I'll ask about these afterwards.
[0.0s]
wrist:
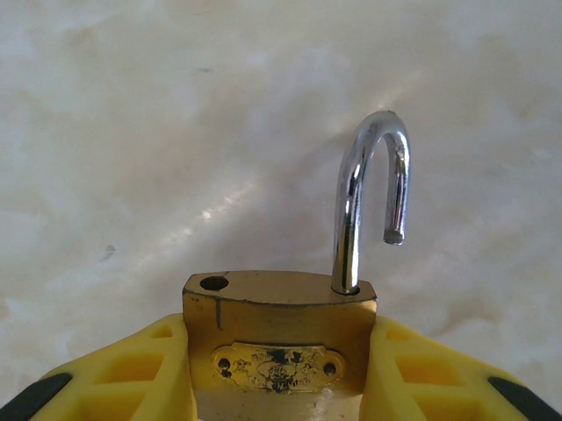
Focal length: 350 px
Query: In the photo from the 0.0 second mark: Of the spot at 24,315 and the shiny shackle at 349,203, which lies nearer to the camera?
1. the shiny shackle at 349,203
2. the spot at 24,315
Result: 1.
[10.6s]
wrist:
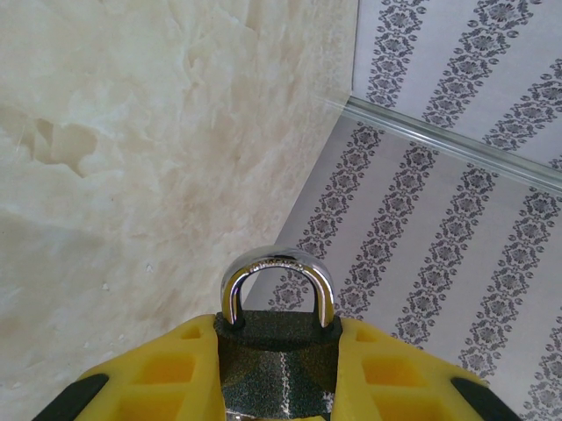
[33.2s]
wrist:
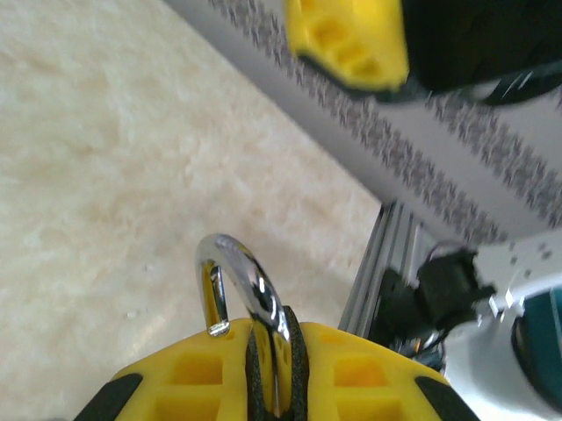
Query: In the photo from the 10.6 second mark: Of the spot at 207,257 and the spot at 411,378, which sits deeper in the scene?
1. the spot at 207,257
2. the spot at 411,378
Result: 1.
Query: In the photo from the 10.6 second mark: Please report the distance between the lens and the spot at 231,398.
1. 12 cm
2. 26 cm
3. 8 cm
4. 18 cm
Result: 3.
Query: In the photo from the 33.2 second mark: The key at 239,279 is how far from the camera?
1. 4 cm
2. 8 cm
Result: 2.
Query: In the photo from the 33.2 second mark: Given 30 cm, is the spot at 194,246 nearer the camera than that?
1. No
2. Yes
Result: 1.
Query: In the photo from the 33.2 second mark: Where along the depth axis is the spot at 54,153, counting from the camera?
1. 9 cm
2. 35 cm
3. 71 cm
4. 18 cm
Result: 2.
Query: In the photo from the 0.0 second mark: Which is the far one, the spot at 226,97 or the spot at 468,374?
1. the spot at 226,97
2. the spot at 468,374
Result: 1.
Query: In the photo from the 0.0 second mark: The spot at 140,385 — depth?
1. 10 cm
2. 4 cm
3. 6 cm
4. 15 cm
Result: 3.
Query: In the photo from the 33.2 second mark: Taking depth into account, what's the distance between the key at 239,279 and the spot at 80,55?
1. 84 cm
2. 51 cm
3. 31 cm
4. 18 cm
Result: 2.
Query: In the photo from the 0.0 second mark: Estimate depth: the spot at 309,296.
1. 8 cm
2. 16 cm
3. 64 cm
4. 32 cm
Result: 1.
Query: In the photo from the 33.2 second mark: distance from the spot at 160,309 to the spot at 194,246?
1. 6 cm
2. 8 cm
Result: 2.
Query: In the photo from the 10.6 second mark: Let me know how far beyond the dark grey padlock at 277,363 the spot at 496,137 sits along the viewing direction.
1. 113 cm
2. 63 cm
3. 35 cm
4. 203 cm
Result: 2.
